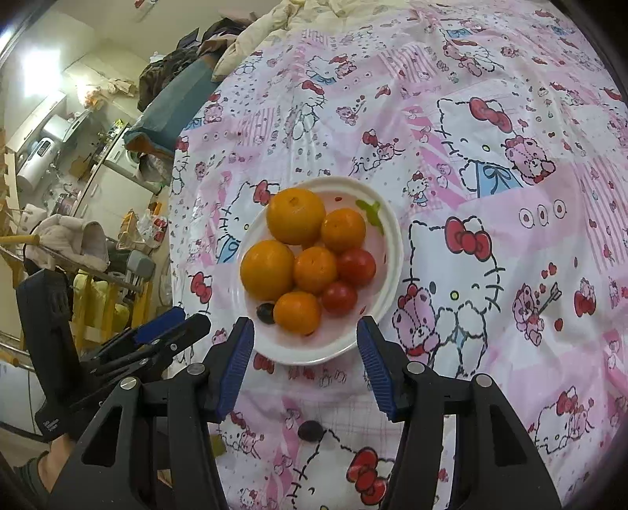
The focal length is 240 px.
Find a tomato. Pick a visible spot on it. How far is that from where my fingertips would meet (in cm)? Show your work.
Where the fingertips would meet: at (306, 327), depth ~ 12.9 cm
Tomato: at (356, 264), depth ~ 19.9 cm
Forward = object depth - fingertip depth = 19.9 - 12.9 = 7.0 cm
Right of the fingertips ~ 4.2 cm
Down from the fingertips ~ -3.4 cm
Distance = sqrt(forward**2 + right**2 + down**2) = sqrt(7.0**2 + 4.2**2 + (-3.4)**2) = 8.8 cm
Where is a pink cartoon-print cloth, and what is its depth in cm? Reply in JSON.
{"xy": [482, 117], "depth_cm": 17.2}
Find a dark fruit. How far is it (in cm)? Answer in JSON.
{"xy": [265, 310], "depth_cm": 24.8}
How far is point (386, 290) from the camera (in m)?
0.180
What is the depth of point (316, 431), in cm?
17.9
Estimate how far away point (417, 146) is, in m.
0.212
